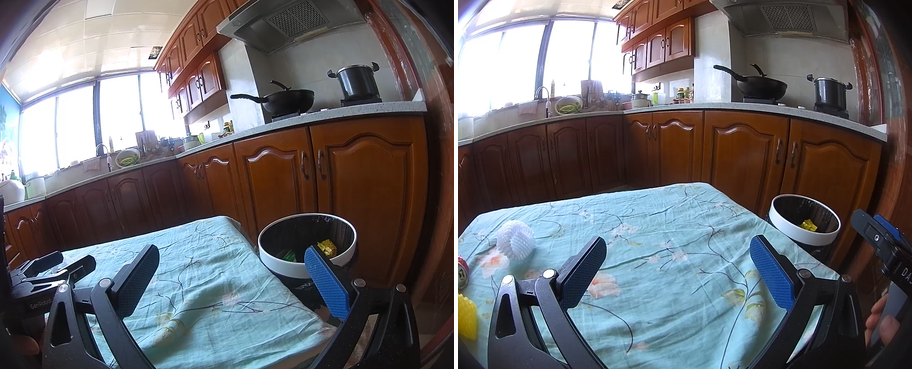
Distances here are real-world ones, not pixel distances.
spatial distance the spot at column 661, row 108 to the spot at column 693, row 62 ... 25.4 in
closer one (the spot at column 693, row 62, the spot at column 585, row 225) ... the spot at column 585, row 225
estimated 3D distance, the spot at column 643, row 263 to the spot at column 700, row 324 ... 5.2 in
